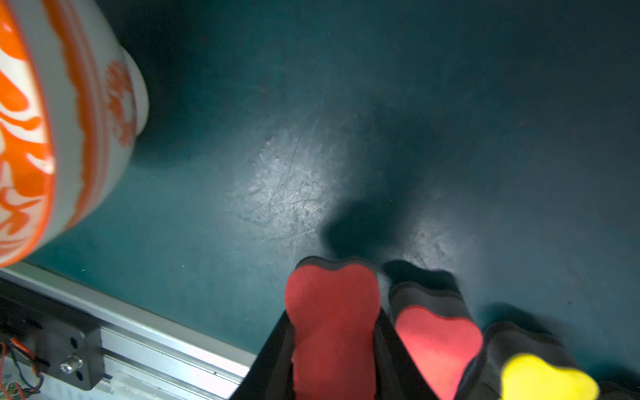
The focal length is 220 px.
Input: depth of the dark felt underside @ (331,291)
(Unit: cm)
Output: 7.9 centimetres
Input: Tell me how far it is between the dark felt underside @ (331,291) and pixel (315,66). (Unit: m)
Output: 0.086 metres
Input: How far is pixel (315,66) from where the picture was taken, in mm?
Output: 97 millimetres
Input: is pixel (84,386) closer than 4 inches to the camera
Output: no
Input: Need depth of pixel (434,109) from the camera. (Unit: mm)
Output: 94 millimetres
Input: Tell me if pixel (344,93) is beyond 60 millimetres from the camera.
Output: yes
